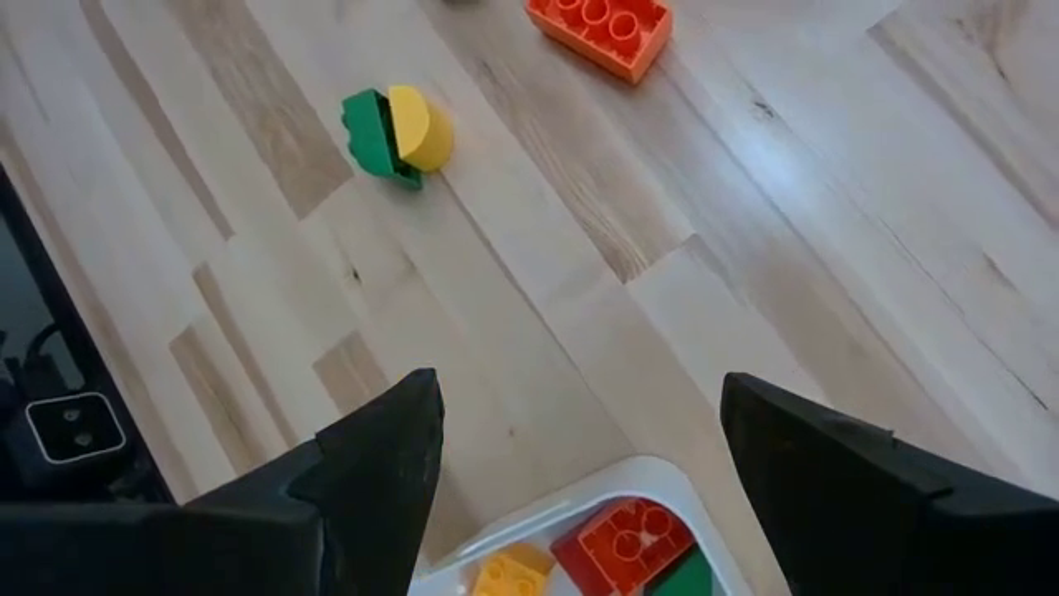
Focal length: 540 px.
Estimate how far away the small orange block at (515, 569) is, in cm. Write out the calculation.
True size ≈ 3.4 cm
Endpoints: (482, 569), (550, 569)
Size in pixels = 550 - 482 = 68 px
Depth = focal length × true size / size in pixels = 540 × 3.4 / 68 = 27.0 cm
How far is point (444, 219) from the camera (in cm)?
29.9
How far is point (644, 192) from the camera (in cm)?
26.8
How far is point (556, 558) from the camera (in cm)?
25.4
